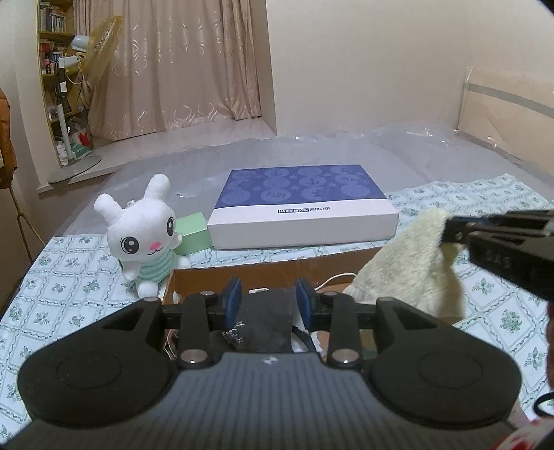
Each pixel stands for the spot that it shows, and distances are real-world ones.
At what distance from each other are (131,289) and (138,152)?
1.182 meters

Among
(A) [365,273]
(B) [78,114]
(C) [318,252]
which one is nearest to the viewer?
(A) [365,273]

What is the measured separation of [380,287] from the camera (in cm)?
20.1

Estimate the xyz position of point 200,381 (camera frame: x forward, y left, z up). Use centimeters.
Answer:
(5.0, 1.6, -3.7)

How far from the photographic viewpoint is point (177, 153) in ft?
3.499

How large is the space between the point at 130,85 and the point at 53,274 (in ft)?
5.577

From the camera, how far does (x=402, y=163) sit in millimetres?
787

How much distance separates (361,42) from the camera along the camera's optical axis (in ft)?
3.301

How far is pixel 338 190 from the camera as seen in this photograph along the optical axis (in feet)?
1.725

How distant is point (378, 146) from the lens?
3.084 feet

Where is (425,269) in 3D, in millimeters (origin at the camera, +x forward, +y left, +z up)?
(161, -113, -37)

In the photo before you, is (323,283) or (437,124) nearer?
(323,283)

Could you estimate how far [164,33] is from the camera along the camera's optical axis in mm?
1393

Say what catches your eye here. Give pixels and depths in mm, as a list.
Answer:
- flat box (301,207): 480 mm
- small box (193,231): 473 mm
- plush rabbit (145,239): 343 mm
- bedspread (62,277): 414 mm
- cardboard box (262,277): 365 mm

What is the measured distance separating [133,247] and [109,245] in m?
0.039

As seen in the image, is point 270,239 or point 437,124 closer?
point 270,239

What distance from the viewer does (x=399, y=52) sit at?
1036mm

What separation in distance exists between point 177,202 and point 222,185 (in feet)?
0.434
